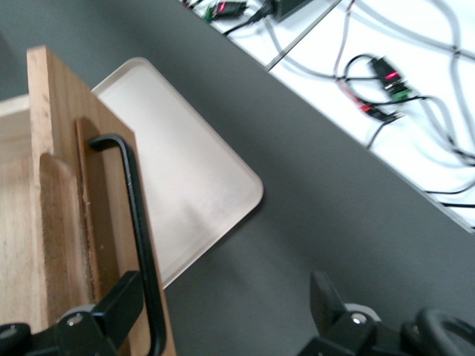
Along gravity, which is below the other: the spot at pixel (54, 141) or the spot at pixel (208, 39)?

the spot at pixel (208, 39)

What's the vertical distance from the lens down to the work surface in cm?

approx. 44.8 cm

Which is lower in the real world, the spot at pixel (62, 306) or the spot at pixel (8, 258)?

the spot at pixel (8, 258)

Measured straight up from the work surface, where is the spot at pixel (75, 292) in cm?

approx. 30.9 cm

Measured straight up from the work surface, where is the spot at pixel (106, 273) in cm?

approx. 29.2 cm

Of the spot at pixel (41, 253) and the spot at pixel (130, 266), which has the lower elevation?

the spot at pixel (130, 266)

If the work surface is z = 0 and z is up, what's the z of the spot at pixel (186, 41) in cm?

approx. 0.0 cm

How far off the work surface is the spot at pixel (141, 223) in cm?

approx. 29.4 cm

